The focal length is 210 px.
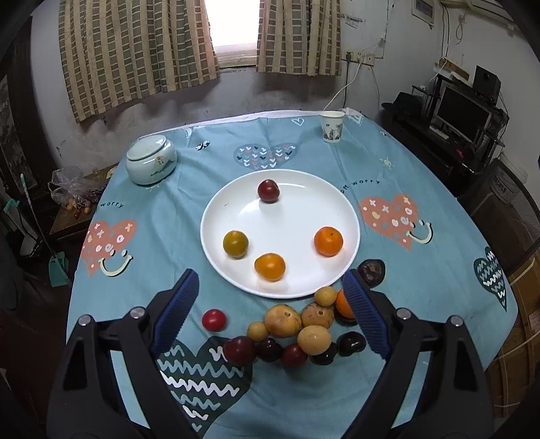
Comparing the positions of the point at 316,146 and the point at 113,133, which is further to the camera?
the point at 113,133

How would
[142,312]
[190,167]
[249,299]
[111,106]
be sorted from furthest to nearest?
1. [111,106]
2. [190,167]
3. [249,299]
4. [142,312]

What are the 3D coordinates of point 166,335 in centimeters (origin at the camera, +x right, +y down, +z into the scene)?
(-4.3, 4.8, 6.8)

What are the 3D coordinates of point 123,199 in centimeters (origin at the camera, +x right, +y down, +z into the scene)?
(-34.4, -4.4, 39.8)

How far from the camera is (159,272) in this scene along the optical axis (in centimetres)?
29.2

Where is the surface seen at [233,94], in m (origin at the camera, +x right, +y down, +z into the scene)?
(-0.199, -0.684, 0.975)

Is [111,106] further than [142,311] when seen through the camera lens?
Yes

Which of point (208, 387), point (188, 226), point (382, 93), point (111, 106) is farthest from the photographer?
point (382, 93)

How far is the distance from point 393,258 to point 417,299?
0.09 metres

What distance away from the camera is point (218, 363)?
211 mm

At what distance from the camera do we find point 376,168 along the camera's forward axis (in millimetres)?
462

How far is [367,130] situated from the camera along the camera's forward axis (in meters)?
0.59

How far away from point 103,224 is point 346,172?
0.57m

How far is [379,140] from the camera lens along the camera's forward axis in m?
0.55

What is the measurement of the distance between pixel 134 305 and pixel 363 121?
0.83m

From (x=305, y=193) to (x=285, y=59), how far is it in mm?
825

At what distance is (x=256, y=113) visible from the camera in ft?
2.20

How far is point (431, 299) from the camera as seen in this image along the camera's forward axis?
0.25m

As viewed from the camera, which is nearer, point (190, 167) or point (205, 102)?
point (190, 167)

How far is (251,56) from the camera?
33.25 inches

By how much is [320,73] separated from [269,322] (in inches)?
43.20

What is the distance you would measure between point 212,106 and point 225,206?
90.3 cm

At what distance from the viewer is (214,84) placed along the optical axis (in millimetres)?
911
